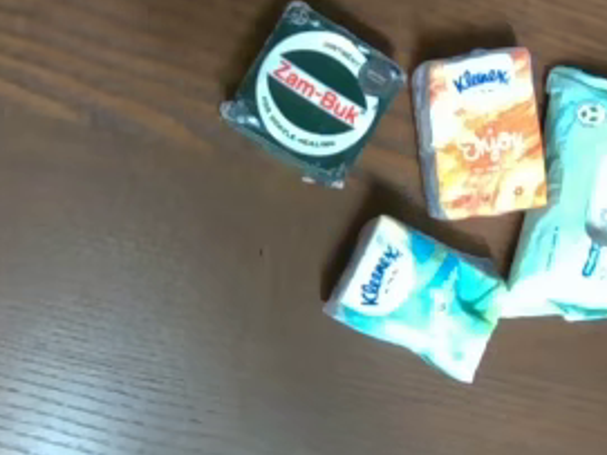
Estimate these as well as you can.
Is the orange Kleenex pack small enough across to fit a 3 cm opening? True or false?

false

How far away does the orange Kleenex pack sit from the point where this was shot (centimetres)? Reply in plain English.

It's roughly 32.8 cm from the lens.

